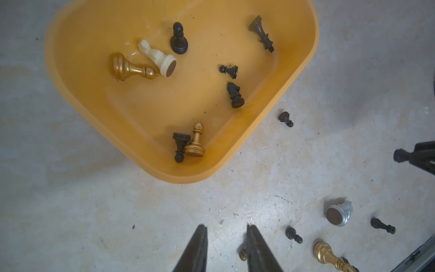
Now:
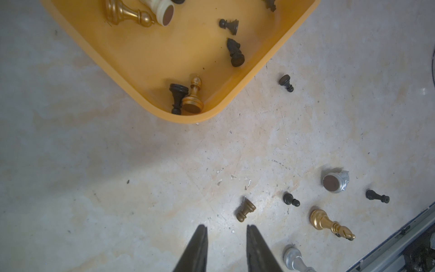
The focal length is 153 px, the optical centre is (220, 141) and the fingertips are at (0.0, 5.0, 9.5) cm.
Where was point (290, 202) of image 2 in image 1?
[293, 237]
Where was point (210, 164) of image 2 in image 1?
[213, 203]
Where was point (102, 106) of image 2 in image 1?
[110, 156]
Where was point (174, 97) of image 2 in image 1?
[177, 144]
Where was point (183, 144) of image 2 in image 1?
[186, 186]
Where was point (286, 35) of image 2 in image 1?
[287, 82]
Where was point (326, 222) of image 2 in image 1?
[330, 257]
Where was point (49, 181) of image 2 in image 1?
[60, 231]
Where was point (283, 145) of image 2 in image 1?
[285, 180]
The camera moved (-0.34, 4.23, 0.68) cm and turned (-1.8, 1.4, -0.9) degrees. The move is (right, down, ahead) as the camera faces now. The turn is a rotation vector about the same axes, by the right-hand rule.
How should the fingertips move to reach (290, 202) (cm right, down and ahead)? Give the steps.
Same point in image 1: (293, 237)
Lens distortion: small
Corrected for the turn = (293, 237) rotated by (1.8, -1.4, 0.9) degrees = (286, 230)
Disparity in y = 230 - 202 = 28 px
Pixels from centre = 230 - 141 = 89 px
Depth = (focal length * move down - pixels from centre * move ahead) / disparity = (153 * 4.23 - 89 * 0.68) / 28 = (647.19 - 60.52) / 28 = 586.67 / 28 = 21.0 cm
Right of the camera ~ 9.6 cm
Down from the camera ~ 7.8 cm
From the fingertips = (right, down, depth) - fingertips = (9.6, 7.8, 21.0) - (0.0, 5.0, 9.5) = (9.6, 2.8, 11.5) cm
Between the fingers? no
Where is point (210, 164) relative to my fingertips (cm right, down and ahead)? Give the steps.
Same point in image 1: (213, 203)
Lens distortion: small
Corrected for the turn = (213, 203) rotated by (1.8, -1.4, 0.9) degrees = (208, 197)
Disparity in y = 197 - 164 = 33 px
Pixels from centre = 197 - 141 = 56 px
Depth = (focal length * move down - pixels from centre * move ahead) / disparity = (153 * 4.23 - 56 * 0.68) / 33 = (647.19 - 38.08) / 33 = 609.11 / 33 = 18.5 cm
Right of the camera ~ -1.2 cm
Down from the camera ~ 2.6 cm
From the fingertips = (right, down, depth) - fingertips = (-1.2, 2.6, 18.5) - (0.0, 5.0, 9.5) = (-1.2, -2.4, 9.0) cm
Between the fingers? no
